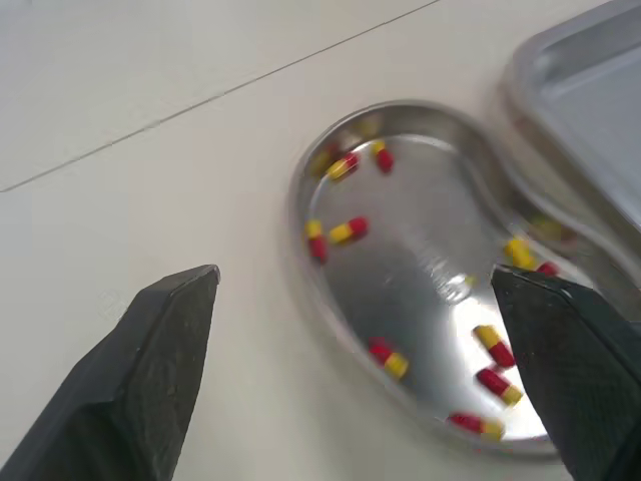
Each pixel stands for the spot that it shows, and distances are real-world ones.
the point at x=310, y=210 ↔ the point at x=372, y=290 distance: 2.1 in
the point at x=310, y=210 z-depth: 8.3 in
depth reading for the point at x=565, y=444: 2.8 in
the point at x=416, y=121 depth (from camera): 8.7 in
viewer distance to the point at x=372, y=290: 7.7 in
distance from the point at x=416, y=121 to the point at x=508, y=211: 2.7 in
